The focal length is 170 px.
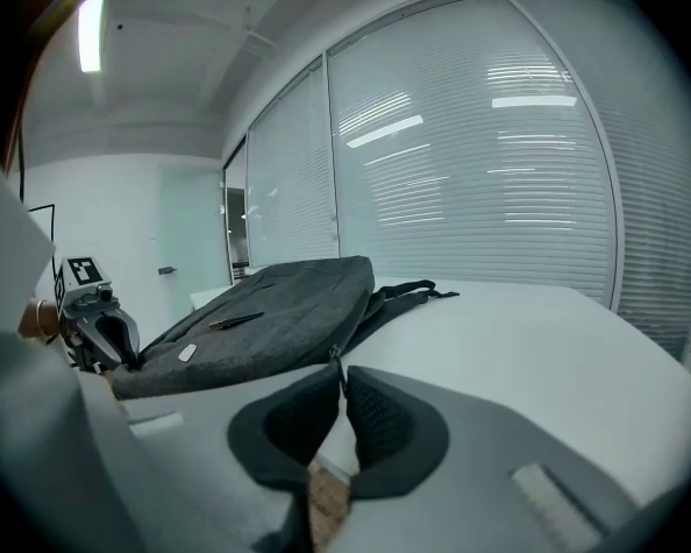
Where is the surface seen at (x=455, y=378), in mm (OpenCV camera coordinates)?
(98, 91, 128)

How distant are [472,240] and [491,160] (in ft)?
0.912

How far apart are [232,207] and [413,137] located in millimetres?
3149

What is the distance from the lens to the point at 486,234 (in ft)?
1.533

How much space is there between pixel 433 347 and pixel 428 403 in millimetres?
152

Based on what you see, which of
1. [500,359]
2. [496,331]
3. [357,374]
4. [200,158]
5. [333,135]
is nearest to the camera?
[357,374]

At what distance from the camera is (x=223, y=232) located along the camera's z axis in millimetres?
2087

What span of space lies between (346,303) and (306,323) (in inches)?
2.06

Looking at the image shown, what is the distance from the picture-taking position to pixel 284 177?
1081 millimetres

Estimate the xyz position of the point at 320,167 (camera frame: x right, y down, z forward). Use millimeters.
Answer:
(-134, -592, 857)

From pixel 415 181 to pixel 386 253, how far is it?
303 millimetres

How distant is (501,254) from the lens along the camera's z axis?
1.461 feet

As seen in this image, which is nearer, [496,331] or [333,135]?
[496,331]

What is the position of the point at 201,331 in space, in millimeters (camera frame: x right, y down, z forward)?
(-203, 77, 200)

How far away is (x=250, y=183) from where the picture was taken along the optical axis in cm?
143.4

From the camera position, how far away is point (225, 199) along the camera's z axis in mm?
2054

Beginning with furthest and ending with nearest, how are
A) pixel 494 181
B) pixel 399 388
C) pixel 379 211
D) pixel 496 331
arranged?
1. pixel 379 211
2. pixel 494 181
3. pixel 496 331
4. pixel 399 388

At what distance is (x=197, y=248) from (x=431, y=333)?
2.632m

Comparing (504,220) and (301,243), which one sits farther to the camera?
(301,243)

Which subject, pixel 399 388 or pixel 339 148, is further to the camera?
pixel 339 148

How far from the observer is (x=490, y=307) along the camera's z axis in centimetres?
27.4

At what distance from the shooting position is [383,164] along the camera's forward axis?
648 millimetres

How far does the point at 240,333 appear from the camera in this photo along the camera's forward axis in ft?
0.555
